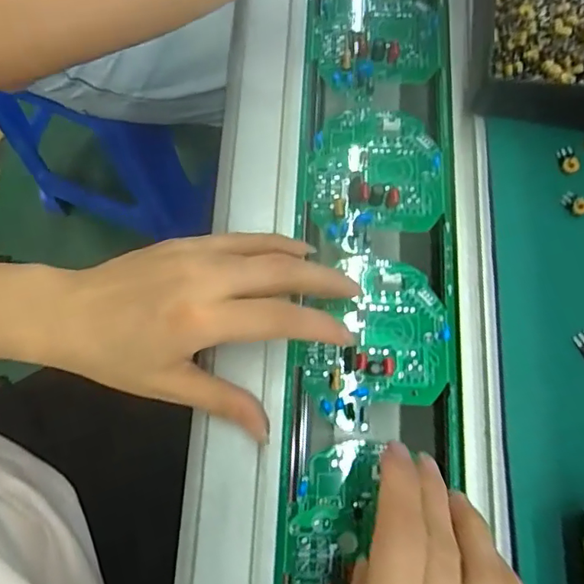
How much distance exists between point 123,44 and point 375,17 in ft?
0.557

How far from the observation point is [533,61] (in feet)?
0.984

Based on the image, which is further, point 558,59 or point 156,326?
point 558,59

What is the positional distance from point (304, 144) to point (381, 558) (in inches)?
9.37

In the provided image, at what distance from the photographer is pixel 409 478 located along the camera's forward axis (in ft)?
0.708

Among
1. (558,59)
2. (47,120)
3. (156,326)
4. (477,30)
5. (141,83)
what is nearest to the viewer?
(156,326)

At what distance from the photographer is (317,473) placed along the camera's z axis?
0.902 feet

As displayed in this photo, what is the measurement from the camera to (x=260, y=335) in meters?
0.245

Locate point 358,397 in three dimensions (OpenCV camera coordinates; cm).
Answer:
(3.7, 5.8, 28.3)

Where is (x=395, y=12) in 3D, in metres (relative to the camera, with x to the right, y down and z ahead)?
(0.071, -0.192, 0.353)

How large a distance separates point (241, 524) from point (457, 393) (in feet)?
0.443

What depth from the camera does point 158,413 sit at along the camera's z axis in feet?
1.681

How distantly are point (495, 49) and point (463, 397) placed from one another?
8.15 inches

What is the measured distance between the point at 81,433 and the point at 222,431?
0.952 feet

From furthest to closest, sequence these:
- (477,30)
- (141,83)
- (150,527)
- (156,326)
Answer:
(141,83) > (150,527) > (477,30) > (156,326)

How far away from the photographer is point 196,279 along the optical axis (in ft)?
0.801

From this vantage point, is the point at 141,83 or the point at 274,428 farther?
the point at 141,83

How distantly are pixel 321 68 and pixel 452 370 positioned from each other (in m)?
0.212

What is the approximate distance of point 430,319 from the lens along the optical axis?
0.975 feet

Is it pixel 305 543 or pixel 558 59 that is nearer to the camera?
pixel 305 543

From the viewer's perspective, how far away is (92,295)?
0.254m

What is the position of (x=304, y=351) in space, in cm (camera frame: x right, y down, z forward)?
(0.7, 3.4, 29.2)

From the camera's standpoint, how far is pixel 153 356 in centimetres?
24.7
